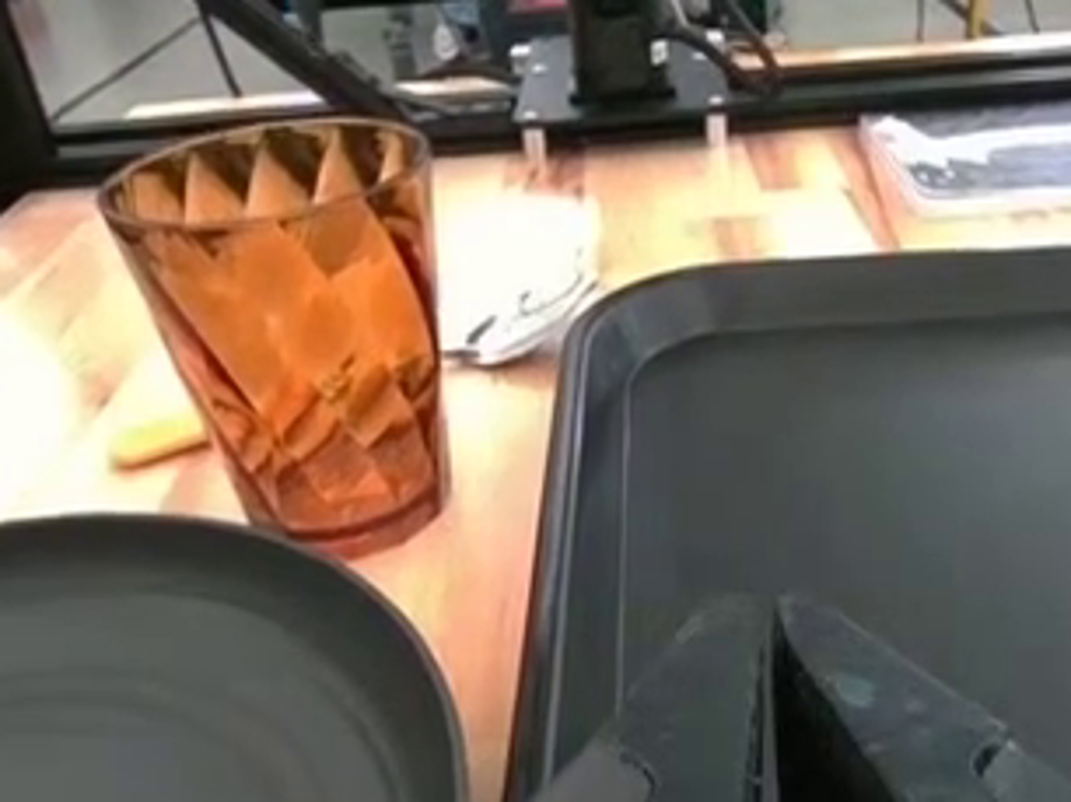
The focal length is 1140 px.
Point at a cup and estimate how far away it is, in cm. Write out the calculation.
Position in the image: (288, 330)
Opposite edges: (170, 346), (436, 331)
Apparent size = √((436 - 170)² + (346 - 331)²) = 266 px
True size ≈ 7.2 cm
Depth = focal length × true size / apparent size = 1140 × 7.2 / 266 = 30.9 cm
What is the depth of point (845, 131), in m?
0.665
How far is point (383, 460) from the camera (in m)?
0.334
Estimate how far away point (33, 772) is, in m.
0.267
